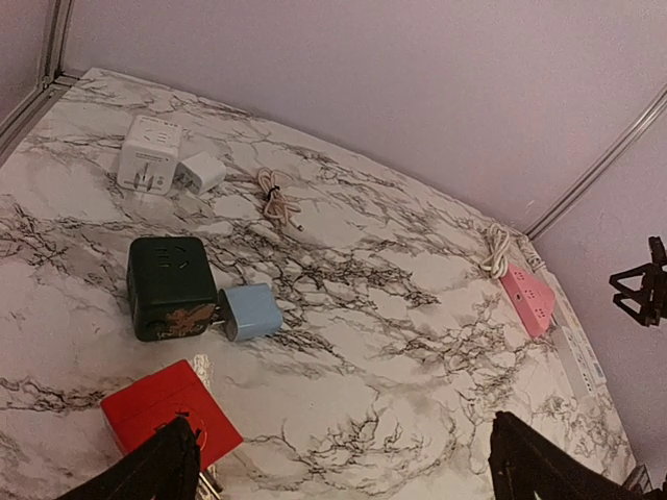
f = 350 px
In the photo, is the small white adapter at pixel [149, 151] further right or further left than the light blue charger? left
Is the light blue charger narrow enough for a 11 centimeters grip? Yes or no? yes
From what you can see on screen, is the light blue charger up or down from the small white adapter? down
